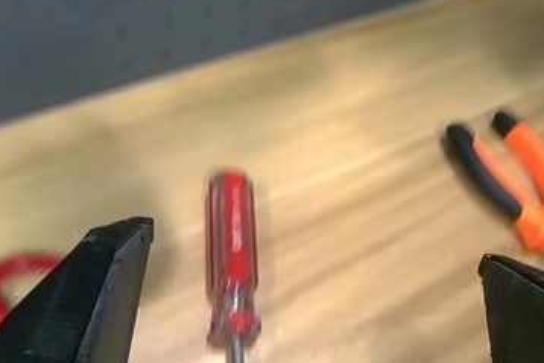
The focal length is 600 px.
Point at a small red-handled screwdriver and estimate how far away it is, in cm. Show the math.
Position in the image: (230, 231)
Edges: (212, 305), (253, 303)
Apparent size = sqrt((253 - 212)^2 + (305 - 303)^2) = 41 px
Actual size: about 2.0 cm
Depth = focal length * actual size / apparent size = 600 * 2.0 / 41 = 29.3 cm
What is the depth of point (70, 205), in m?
0.31
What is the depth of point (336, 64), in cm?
38.7
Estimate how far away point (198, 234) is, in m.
0.31
